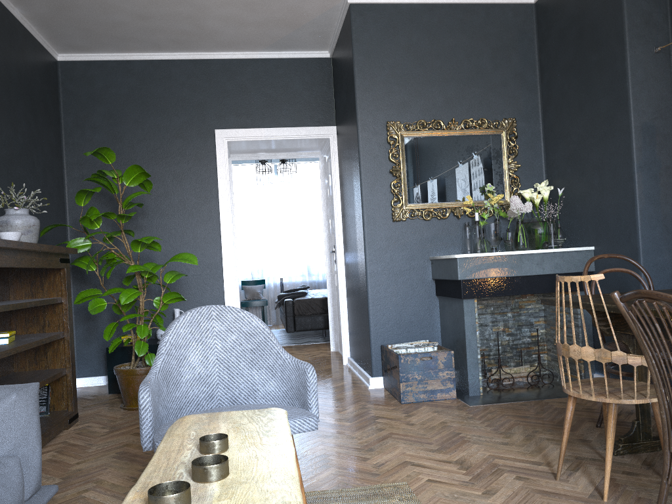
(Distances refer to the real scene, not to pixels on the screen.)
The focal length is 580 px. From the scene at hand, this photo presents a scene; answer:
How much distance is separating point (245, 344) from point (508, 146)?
309 centimetres

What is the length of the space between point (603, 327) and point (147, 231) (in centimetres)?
402

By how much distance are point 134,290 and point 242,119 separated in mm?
2104

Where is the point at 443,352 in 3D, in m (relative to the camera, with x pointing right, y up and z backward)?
(0.72, -0.61, -3.90)

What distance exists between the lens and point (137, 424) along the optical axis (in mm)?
3755

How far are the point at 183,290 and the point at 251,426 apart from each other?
407cm

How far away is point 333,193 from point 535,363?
2367 millimetres

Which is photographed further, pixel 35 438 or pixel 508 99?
pixel 508 99

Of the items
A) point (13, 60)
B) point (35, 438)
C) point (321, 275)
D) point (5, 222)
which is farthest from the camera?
point (321, 275)

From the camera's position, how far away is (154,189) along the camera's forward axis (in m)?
5.35

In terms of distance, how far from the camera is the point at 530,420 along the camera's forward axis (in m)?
3.29

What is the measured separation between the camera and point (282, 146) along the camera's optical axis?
6072 millimetres

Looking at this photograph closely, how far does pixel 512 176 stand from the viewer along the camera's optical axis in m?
4.58

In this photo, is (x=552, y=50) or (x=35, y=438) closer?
(x=35, y=438)

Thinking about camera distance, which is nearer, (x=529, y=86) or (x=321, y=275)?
(x=529, y=86)

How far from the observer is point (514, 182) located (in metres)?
4.61

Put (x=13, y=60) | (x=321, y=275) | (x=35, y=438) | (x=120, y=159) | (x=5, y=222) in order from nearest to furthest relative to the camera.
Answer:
(x=35, y=438)
(x=5, y=222)
(x=13, y=60)
(x=120, y=159)
(x=321, y=275)

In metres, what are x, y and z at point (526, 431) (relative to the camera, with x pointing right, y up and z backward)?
(1.02, -0.91, -3.10)

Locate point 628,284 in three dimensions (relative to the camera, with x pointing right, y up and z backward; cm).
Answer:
(185, -15, -368)

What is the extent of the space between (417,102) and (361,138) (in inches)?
20.9

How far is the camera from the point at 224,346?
93.2 inches

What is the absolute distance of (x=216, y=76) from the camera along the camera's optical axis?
17.9 ft

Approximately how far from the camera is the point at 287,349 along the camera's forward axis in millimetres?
6855
